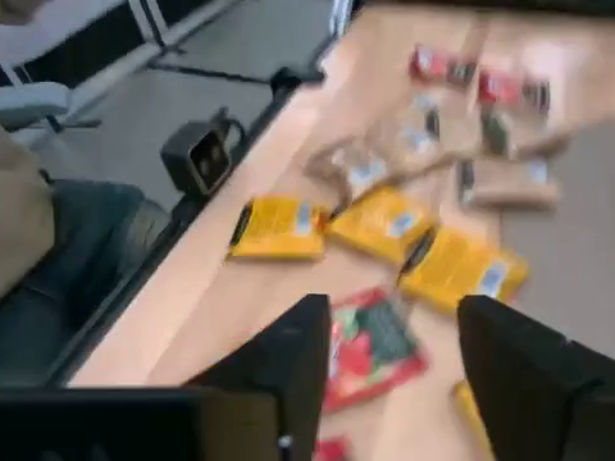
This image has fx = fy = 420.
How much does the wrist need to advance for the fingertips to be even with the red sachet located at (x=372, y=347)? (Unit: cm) 11.4
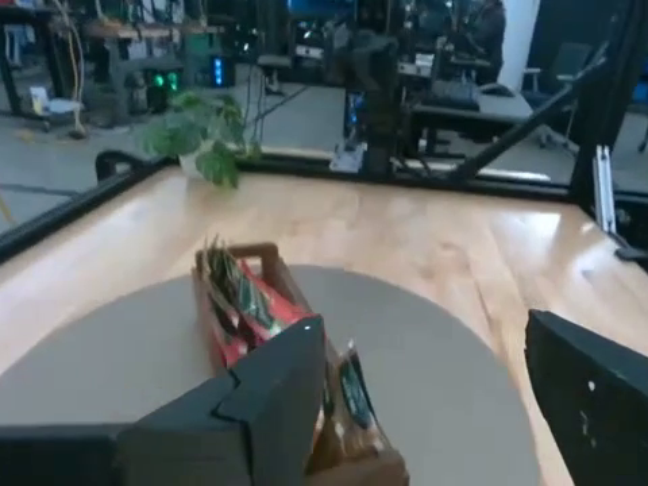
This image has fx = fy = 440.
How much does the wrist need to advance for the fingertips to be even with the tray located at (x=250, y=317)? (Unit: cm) 13.6
